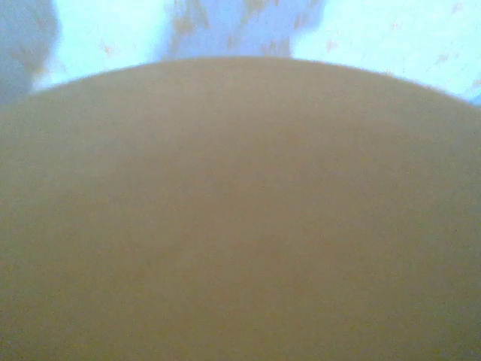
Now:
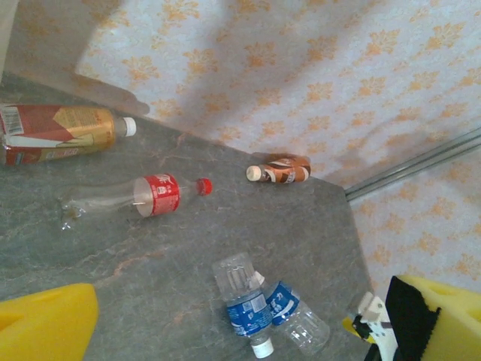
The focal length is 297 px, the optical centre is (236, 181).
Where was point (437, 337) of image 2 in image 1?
on the gripper
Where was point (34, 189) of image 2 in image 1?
out of view
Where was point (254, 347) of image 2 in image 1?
out of view
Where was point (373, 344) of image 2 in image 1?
out of view
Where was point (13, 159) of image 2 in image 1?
out of view
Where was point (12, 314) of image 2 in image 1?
on the gripper
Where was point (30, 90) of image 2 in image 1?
out of view
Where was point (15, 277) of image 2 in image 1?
out of view
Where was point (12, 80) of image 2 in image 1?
out of view
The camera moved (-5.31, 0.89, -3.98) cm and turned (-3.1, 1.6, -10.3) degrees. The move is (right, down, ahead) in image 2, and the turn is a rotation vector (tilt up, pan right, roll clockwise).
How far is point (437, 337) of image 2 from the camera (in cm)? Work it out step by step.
Match in image 1: it moves with the camera, so can't triangulate
Estimated depth ≈ 7.0 cm
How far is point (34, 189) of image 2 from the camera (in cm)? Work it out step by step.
Match in image 1: out of view, so can't triangulate
Estimated depth ≈ 39.0 cm
